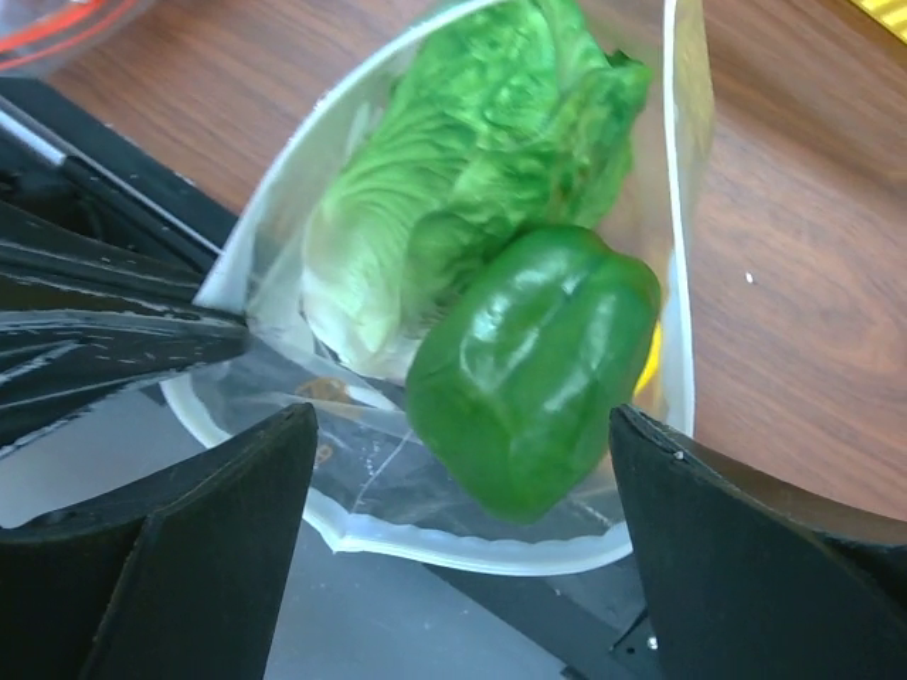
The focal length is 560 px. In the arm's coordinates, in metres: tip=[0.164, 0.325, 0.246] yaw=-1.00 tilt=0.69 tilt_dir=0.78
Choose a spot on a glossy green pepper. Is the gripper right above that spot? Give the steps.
Glossy green pepper: pixel (517, 378)
Going straight down, the gripper lands at: (473, 391)
Offset right in the picture ≈ 0.014 m
Offset up in the picture ≈ 0.004 m
Picture right, in the arm's axes = (cos(yaw), sin(yaw)) = (cos(-1.00), sin(-1.00)) = (0.540, -0.841)
Picture up, in the arm's axes = (-sin(yaw), cos(yaw)) = (0.841, 0.540)
Move = offset right · picture right + offset up · picture up = 0.014 · (0.540, -0.841) + 0.004 · (0.841, 0.540) = (0.011, -0.010) m
New position = tip + move = (0.164, 0.325) + (0.011, -0.010) = (0.175, 0.315) m
Length of the move = √(0.011² + (-0.010)²) = 0.015 m
Lined up (within 0.02 m)? 0.015 < 0.02, so yes
